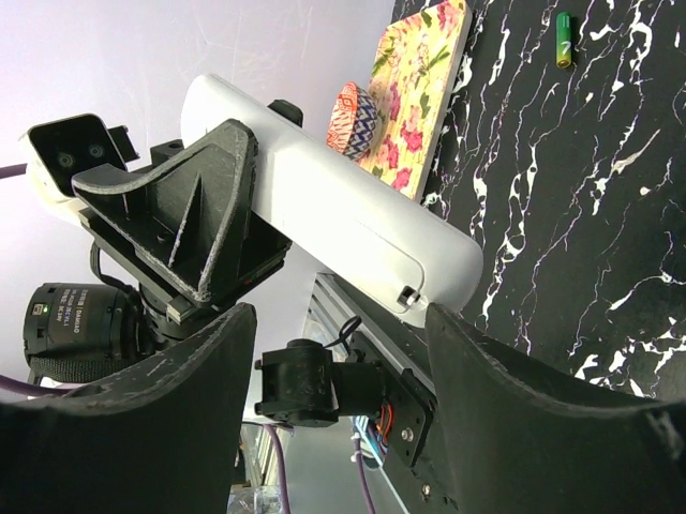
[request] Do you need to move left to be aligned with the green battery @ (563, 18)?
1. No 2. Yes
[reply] 1
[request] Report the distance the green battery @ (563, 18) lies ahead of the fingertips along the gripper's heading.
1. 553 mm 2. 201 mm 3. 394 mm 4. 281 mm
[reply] 4
